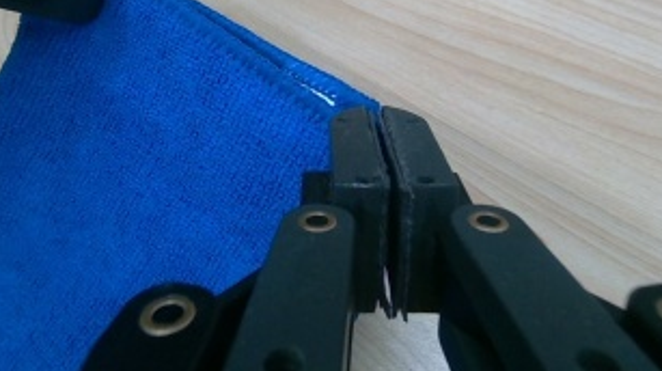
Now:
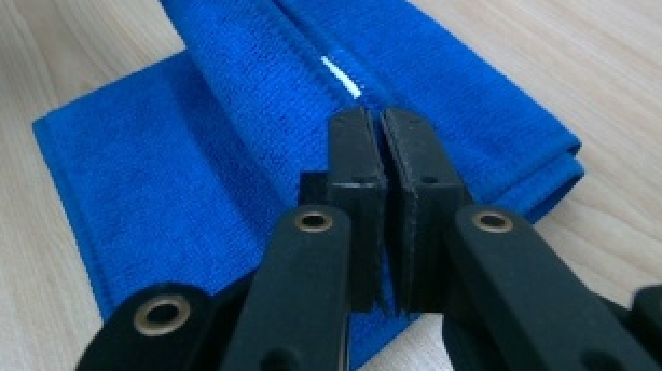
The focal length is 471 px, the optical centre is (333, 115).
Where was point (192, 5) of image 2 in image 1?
moved
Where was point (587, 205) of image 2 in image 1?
out of view
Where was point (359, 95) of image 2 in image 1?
moved
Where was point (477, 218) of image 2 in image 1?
on the gripper
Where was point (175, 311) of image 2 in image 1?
on the gripper
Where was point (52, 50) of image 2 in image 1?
out of view
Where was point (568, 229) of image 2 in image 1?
out of view
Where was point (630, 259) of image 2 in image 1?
out of view
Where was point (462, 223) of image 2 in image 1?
on the gripper
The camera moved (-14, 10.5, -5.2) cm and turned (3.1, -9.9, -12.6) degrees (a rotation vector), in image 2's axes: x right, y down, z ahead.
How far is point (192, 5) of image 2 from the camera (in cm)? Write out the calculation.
In image 1: it moved, so can't triangulate
Depth ≈ 15.6 cm
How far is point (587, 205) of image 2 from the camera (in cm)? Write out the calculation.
In image 1: out of view, so can't triangulate
Depth ≈ 16.7 cm
